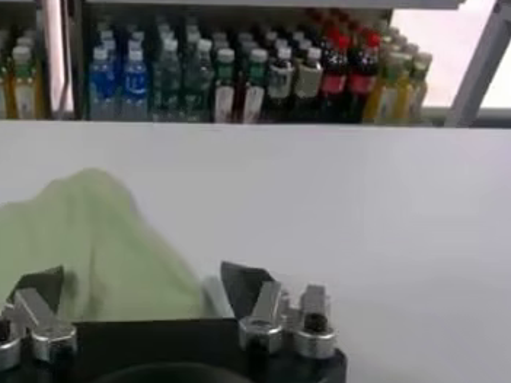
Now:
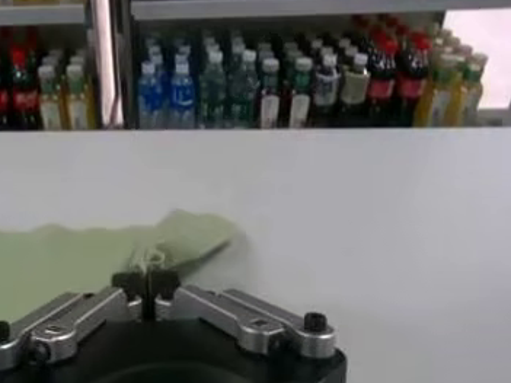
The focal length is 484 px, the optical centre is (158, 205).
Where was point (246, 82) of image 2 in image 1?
[201, 72]
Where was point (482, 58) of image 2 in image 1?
[427, 58]
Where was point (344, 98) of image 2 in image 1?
[297, 91]
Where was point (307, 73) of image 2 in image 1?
[262, 65]
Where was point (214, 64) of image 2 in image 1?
[169, 52]
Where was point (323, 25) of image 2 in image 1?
[278, 17]
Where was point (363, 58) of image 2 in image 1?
[316, 53]
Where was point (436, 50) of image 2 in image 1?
[385, 47]
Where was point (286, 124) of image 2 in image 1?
[240, 116]
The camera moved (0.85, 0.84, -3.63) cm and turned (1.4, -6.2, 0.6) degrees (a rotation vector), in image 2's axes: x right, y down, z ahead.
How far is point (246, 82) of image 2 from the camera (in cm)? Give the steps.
Match in image 1: (201, 72)
Lens distortion: small
With the camera's turn undone = (201, 72) rotated by (-1.4, 6.2, -0.6) degrees = (253, 82)
Shift in x = 253 - 246 = 7 px, too small to triangulate
Depth ≈ 118.2 cm
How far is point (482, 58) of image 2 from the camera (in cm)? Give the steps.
Match in image 1: (427, 58)
Lens distortion: small
With the camera's turn undone = (427, 58) rotated by (-1.4, 6.2, -0.6) degrees = (496, 58)
Shift in x = 496 - 482 = 14 px
Pixels from centre = 496 - 158 = 338 px
Depth = (focal length × move right - pixels from centre × move ahead) / shift = (484 × 0.85 - 338 × (-3.63)) / 14 = (411.4 - (-1226.94)) / 14 = 1638.34 / 14 = 117.0 cm
